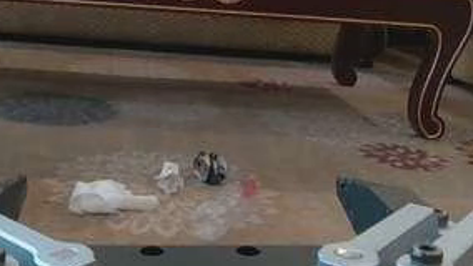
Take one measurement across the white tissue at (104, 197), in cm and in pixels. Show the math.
Real span ≈ 16.6 cm
Edges: (69, 197), (159, 197)
Span in pixels = 159 - 69 = 90 px
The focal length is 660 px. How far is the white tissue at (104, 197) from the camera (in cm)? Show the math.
Depth = focal length * real span / span in pixels = 660 * 16.6 / 90 = 121.7 cm
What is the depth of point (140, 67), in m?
2.569
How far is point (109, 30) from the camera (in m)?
2.942
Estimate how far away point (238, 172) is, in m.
1.418
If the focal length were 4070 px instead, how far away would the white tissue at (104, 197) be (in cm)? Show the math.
Depth = focal length * real span / span in pixels = 4070 * 16.6 / 90 = 750.7 cm
